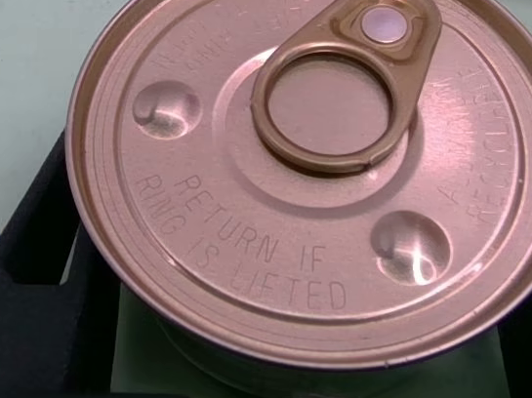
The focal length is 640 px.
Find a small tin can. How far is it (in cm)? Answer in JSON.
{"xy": [324, 135], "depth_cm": 8.3}
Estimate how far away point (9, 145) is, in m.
0.14
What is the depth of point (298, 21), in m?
0.10
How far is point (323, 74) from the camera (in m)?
0.09
